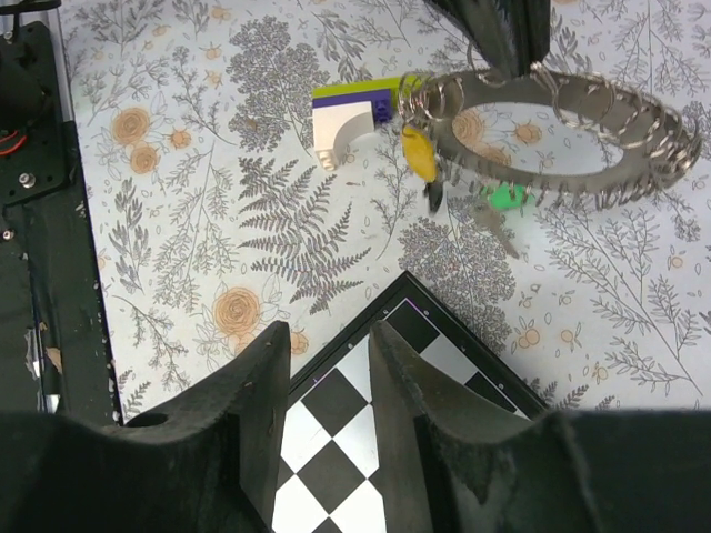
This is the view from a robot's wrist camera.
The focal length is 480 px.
Q: What depth would a depth sensor at the camera report for the point at x=154, y=163? Give it in millimeters.
A: 433 millimetres
Q: Is the point at x=418, y=217 located more distant from the camera compared to the point at x=261, y=502?
A: yes
Q: how far away is the point at x=342, y=31 from the camera in this shot
Give it in millimeters.
A: 445 millimetres
Q: What's the spatial distance between the point at x=261, y=502 and the point at x=82, y=356? Give it in millimeters.
A: 368 millimetres
Q: Find the distance between the point at x=154, y=163 and the point at x=108, y=148. Give it in millimeters.
A: 54 millimetres
Q: How much distance separates the camera from the point at x=373, y=42? Give it in millimeters.
A: 438 millimetres
